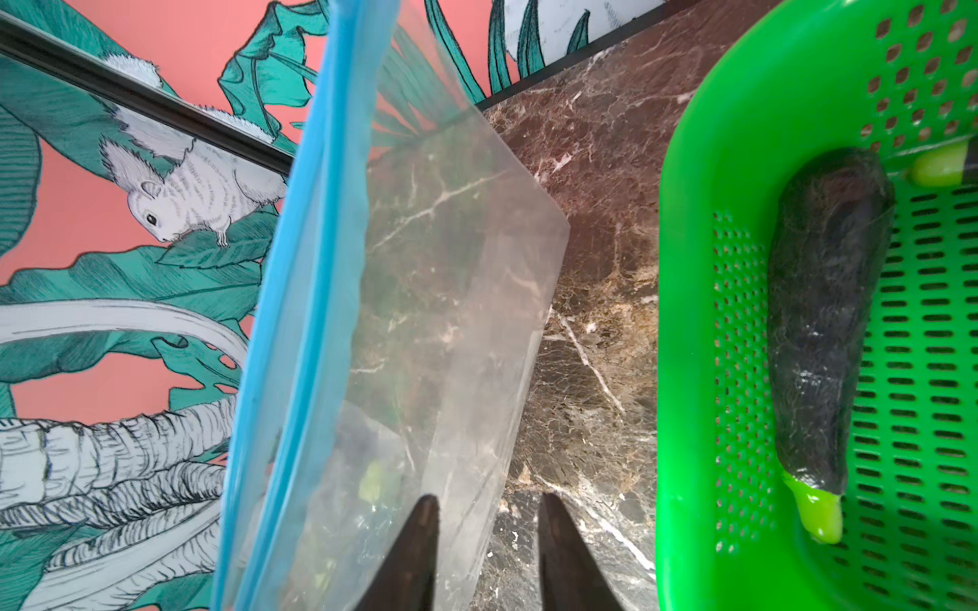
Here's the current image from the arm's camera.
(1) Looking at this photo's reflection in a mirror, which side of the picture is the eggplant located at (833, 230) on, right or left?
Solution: left
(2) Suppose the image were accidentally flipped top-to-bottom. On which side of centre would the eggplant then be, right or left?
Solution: right
